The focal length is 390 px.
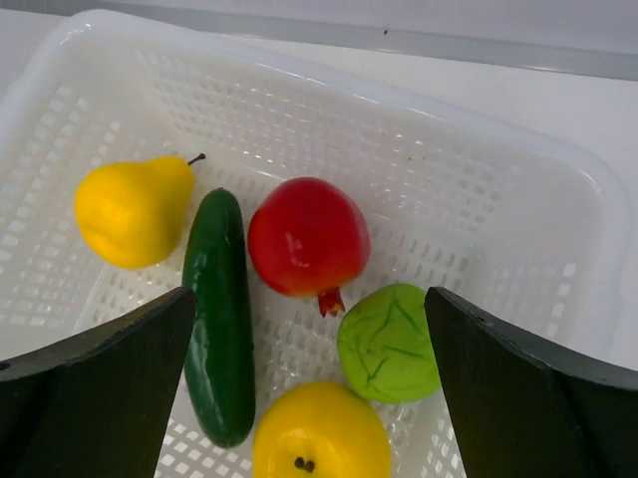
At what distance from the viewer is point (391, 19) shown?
1.043 feet

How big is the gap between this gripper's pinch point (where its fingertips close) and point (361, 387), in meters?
0.09

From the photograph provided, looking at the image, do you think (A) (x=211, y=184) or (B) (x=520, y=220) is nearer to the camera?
(B) (x=520, y=220)

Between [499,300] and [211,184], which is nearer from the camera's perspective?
[499,300]

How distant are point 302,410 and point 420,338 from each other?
75 millimetres

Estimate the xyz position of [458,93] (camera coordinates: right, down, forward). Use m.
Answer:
(0.110, -0.118, 0.307)

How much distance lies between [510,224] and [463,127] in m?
0.07

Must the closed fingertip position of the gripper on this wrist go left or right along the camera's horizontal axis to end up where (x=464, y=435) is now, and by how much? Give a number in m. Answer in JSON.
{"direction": "right", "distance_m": 0.046}

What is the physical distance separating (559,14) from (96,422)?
0.35 metres

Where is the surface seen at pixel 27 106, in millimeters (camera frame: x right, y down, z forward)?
(-179, -84, 237)

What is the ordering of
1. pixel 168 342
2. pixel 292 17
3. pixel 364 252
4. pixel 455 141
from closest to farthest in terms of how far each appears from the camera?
1. pixel 168 342
2. pixel 455 141
3. pixel 364 252
4. pixel 292 17

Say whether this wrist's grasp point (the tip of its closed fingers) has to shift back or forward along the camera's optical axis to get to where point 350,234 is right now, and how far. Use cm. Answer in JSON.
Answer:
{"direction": "forward", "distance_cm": 7.2}

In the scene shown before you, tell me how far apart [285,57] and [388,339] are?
0.538 ft

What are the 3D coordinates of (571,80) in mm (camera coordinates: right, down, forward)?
(195, -125, 297)

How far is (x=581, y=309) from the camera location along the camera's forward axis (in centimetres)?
17.3

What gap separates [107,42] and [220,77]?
8.0 cm

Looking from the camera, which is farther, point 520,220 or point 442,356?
point 520,220

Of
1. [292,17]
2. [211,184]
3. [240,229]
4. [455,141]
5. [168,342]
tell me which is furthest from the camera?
[292,17]

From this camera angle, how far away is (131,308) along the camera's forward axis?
303 mm

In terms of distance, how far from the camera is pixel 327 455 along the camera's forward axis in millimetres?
196

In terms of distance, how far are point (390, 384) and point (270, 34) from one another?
0.31m

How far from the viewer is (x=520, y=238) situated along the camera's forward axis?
0.737ft

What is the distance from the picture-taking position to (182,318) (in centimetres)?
13.7

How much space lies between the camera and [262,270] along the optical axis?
229 millimetres

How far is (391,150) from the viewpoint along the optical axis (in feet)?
0.76

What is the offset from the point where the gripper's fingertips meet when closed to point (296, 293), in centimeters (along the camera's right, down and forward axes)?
(-0.9, 1.0, 8.1)

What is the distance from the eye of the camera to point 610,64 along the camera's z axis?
0.30 metres
